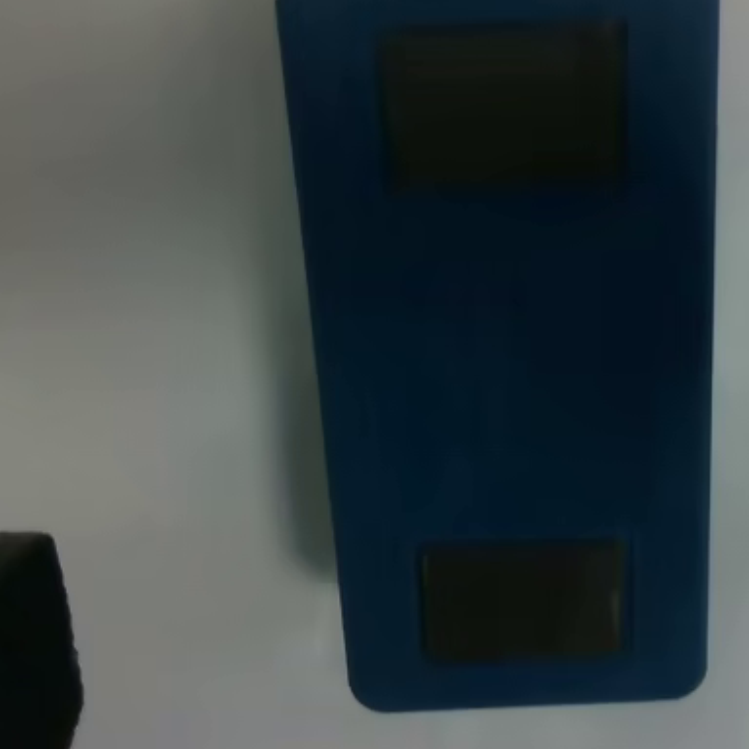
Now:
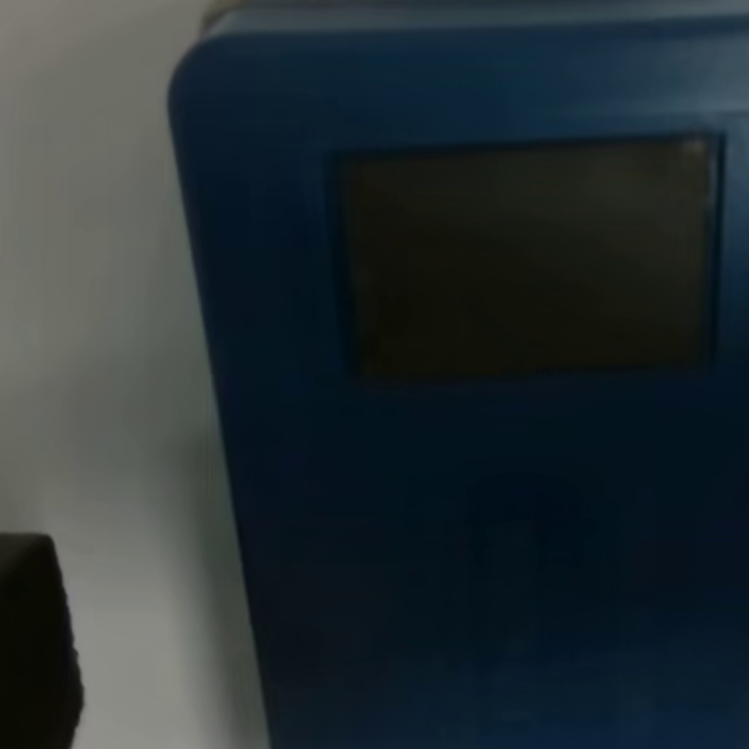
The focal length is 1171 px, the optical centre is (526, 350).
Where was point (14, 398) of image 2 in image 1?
[149, 255]
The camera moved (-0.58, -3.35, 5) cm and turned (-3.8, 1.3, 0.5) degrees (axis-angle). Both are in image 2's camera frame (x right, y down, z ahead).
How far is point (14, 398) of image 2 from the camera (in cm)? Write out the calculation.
Same point in image 1: (149, 255)
Lens distortion: small
With the camera's turn undone = (149, 255) rotated by (3.8, -1.3, -0.5) degrees = (115, 179)
Parallax in y = 179 - 398 = -219 px
Pixels from centre = 179 - 350 = -171 px
Depth = (focal length * move down - pixels from centre * move ahead) / parallax = (1171 * (-3.35) - (-171) * 5) / (-219) = (-3922.85 - (-855)) / (-219) = -3067.85 / (-219) = 14.0 cm
